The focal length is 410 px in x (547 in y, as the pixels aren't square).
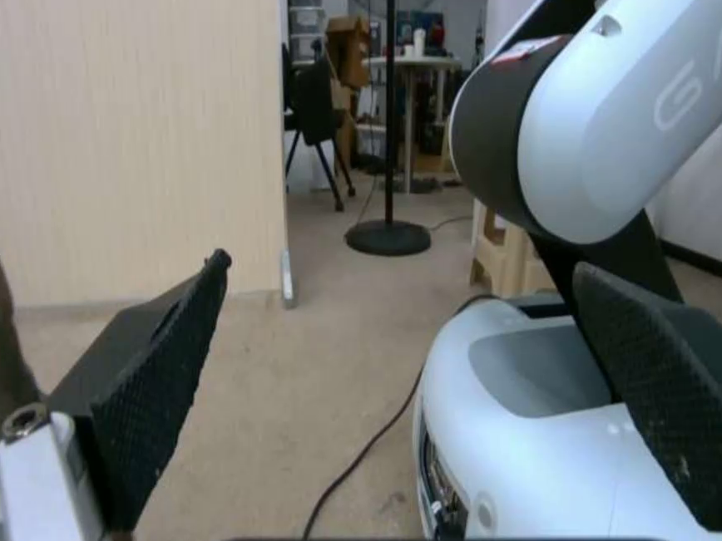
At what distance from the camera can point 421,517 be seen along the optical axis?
565mm

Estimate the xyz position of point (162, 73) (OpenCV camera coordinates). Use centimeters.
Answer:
(-55.9, -41.7, 115.7)

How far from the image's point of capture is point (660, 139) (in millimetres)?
312

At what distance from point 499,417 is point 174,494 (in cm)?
53.2

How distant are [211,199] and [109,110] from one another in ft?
1.051

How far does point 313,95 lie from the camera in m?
2.058

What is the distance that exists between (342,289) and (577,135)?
1.083m

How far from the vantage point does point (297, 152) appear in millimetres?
2666

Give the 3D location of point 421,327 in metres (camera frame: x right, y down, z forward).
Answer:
(0.172, 0.122, 1.147)

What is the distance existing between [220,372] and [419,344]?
499mm

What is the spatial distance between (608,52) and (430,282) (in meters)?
1.123

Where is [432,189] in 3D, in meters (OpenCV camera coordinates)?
(0.501, -0.425, 2.808)

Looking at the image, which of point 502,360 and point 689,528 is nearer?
point 689,528

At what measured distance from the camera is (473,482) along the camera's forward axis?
0.417 m

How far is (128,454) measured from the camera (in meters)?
0.077

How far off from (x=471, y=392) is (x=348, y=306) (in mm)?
790

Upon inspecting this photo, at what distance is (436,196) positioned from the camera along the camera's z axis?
8.614 ft

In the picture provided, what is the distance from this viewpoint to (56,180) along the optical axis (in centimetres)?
115.9

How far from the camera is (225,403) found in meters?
0.855

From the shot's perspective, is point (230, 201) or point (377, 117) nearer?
point (230, 201)

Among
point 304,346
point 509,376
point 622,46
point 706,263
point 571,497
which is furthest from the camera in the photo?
point 706,263

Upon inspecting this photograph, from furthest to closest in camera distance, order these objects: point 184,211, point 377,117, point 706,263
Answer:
point 377,117
point 706,263
point 184,211
